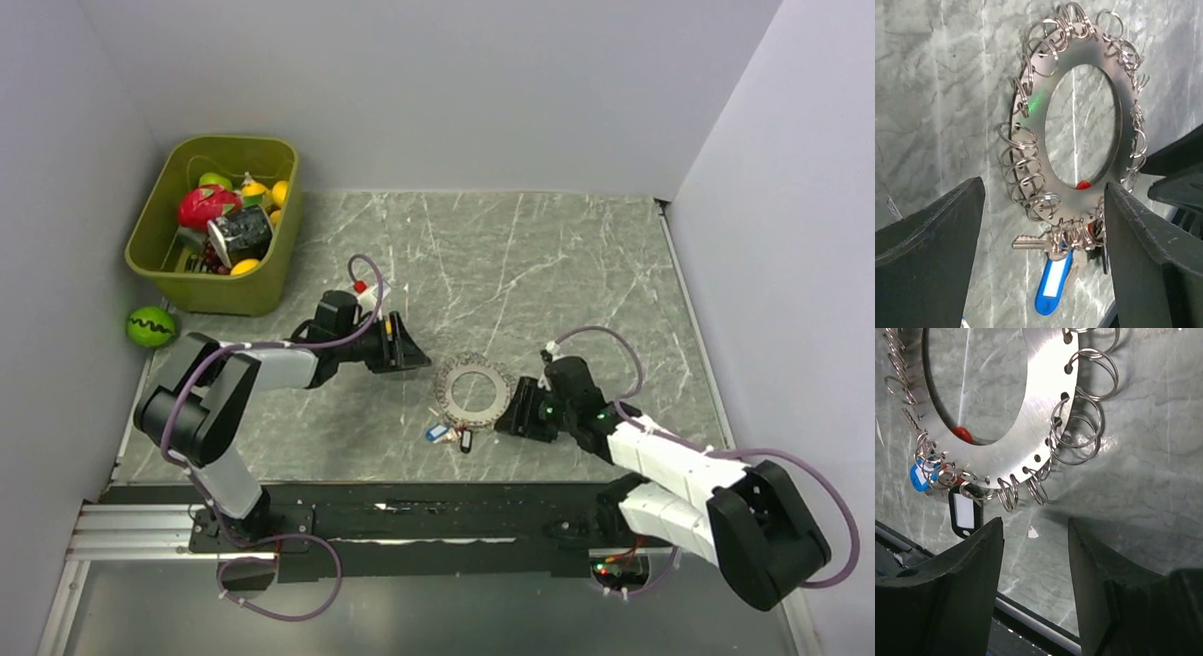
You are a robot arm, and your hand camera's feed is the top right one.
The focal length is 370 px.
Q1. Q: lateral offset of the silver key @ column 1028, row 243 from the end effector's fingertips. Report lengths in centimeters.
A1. left: 1.2

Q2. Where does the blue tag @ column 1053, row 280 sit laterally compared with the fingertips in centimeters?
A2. right: 0.3

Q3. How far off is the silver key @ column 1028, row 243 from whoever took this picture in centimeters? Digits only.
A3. 23.0

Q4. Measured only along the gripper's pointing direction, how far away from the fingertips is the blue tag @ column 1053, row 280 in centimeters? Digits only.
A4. 0.7

